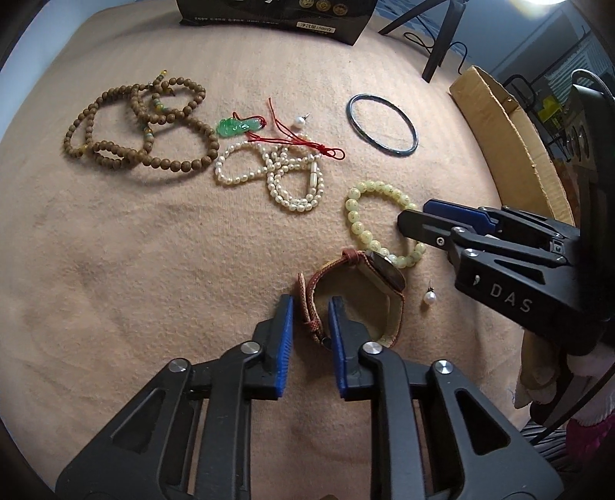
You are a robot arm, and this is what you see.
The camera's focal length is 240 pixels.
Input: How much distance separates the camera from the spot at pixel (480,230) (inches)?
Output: 4.9in
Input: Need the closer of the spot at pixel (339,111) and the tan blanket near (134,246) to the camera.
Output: the tan blanket near (134,246)
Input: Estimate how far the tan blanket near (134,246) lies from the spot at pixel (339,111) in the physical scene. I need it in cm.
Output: 17.8cm
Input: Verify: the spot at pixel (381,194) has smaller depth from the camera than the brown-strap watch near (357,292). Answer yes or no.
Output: no
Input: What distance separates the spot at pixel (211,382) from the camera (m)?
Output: 0.063m
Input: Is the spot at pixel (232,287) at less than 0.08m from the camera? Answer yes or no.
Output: no
